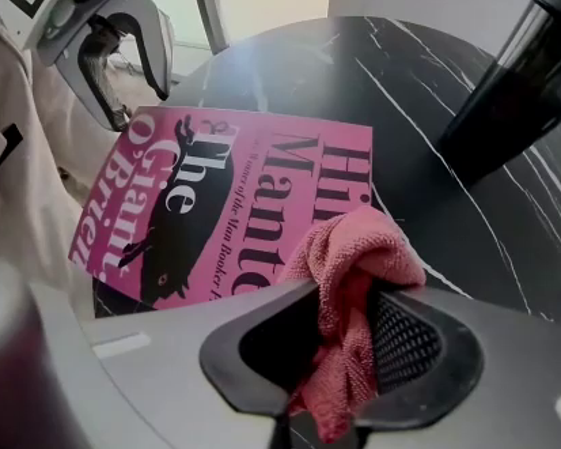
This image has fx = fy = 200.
The segment joining the book at (231,195) and the pink cloth at (347,256) has a length of 0.090 m.
The table at (518,230) sits 0.122 m from the camera.
Out of the surface at (222,46) and the pink cloth at (347,256), the one further from the camera is the surface at (222,46).
The z-distance from the camera to the book at (231,195) is 0.145 m.
The camera is separated from the surface at (283,168) by 0.145 m.
Between the surface at (347,335) and the surface at (334,185), the one that lies farther from the camera is the surface at (334,185).
A string stretched from the surface at (336,105) to the table at (518,230) would measure 0.239 m.
